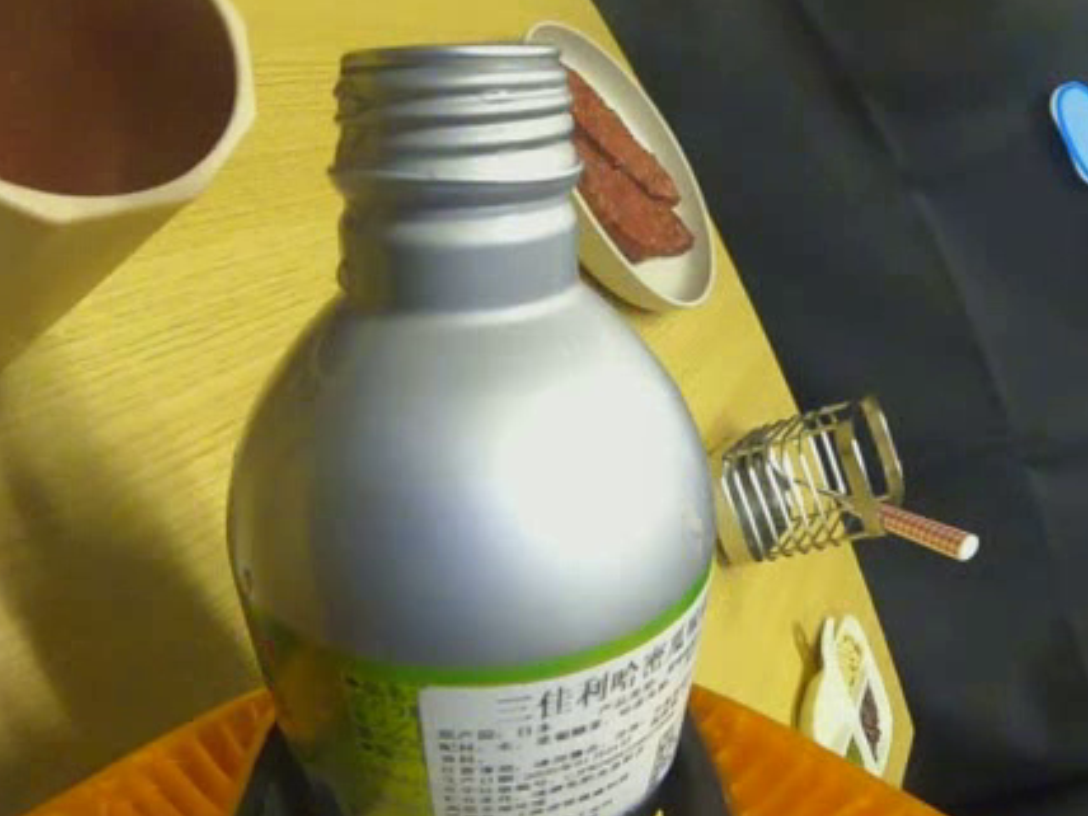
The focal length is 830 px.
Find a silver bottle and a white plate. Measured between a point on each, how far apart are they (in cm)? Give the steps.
Silver bottle: at (471, 496), depth ~ 8.1 cm
White plate: at (687, 275), depth ~ 49.9 cm
Offset in the image plane ~ 14.3 cm
Depth offset = 49.9 - 8.1 = 41.8 cm
Distance = sqrt(offset in the image plane**2 + depth offset**2) = sqrt(14.3**2 + 41.8**2) = 44.2 cm
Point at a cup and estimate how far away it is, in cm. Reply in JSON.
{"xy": [8, 110], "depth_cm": 17.8}
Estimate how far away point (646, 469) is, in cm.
8.9
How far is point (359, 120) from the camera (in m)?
0.084
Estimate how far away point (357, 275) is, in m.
0.090
